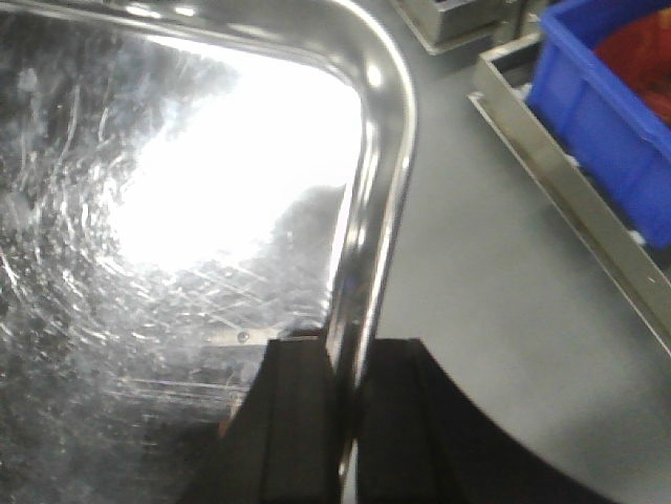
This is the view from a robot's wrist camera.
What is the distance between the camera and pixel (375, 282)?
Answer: Roughly 5.1 in.
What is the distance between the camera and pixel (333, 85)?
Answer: Roughly 6.0 in.
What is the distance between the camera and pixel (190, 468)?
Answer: Roughly 6.0 in.
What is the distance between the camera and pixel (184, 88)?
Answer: Roughly 6.0 in.
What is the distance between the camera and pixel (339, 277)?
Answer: Roughly 5.7 in.
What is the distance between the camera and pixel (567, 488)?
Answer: Roughly 2.6 in.
